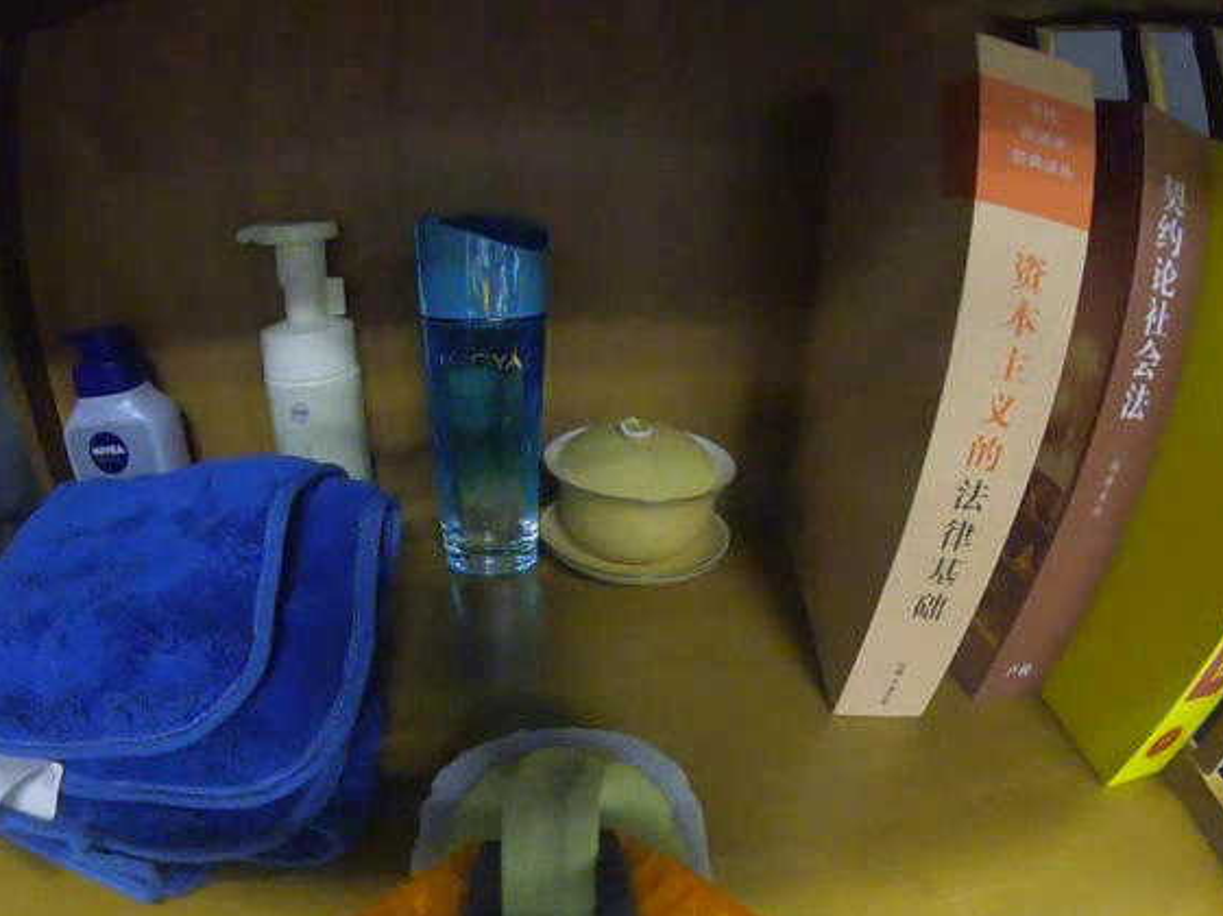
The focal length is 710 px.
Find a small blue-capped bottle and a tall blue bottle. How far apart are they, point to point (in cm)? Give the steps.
Small blue-capped bottle: pixel (120, 424), depth ≈ 31.5 cm
Tall blue bottle: pixel (480, 389), depth ≈ 29.5 cm
Gap across the image ≈ 19.0 cm
Depth gap = 31.5 − 29.5 = 2.0 cm
Distance = √(gap across the image² + depth gap²) = √(19.0² + 2.0²) = 19.1 cm
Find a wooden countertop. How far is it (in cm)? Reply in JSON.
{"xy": [931, 847], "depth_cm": 20.5}
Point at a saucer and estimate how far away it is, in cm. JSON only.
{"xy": [639, 576], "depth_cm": 33.2}
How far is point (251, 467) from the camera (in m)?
0.252
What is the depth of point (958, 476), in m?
0.199
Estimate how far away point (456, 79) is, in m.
0.261
